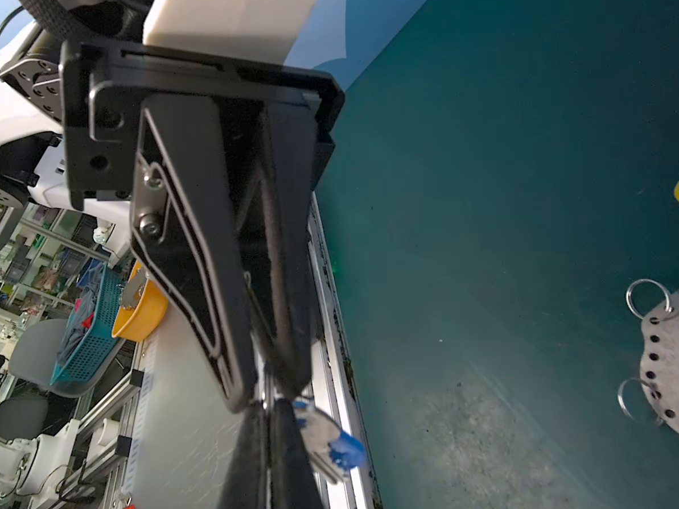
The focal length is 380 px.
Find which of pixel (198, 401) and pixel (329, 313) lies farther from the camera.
pixel (198, 401)
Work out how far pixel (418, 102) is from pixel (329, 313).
27.1 cm
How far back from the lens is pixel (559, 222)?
32.8 cm
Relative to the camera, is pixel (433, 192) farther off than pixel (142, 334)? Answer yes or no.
no
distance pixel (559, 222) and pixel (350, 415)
23.7 cm
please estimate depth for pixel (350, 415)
39.4 cm
